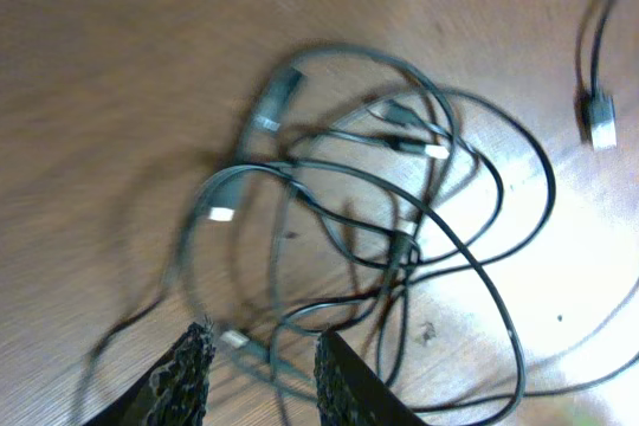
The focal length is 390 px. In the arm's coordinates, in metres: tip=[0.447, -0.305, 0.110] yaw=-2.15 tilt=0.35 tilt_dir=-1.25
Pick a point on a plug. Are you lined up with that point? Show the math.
Plug: at (599, 116)
Where the gripper would land: (220, 237)
Offset right in the picture: about 0.238 m
Offset up in the picture: about 0.069 m
Picture right, in the arm's axes = (cos(yaw), sin(yaw)) = (cos(-2.15), sin(-2.15)) = (-0.547, -0.837)
Picture up, in the arm's axes = (-sin(yaw), cos(yaw)) = (0.837, -0.547)
Move = offset right * picture right + offset up * picture up = 0.238 * (-0.547, -0.837) + 0.069 * (0.837, -0.547) = (-0.072, -0.237) m
Goal = tip + move = (0.447, -0.305) + (-0.072, -0.237) = (0.375, -0.542) m
Distance to move = sqrt((-0.072)^2 + (-0.237)^2) = 0.248 m
Lined up (within 0.02 m)? 0.248 >= 0.02, so no
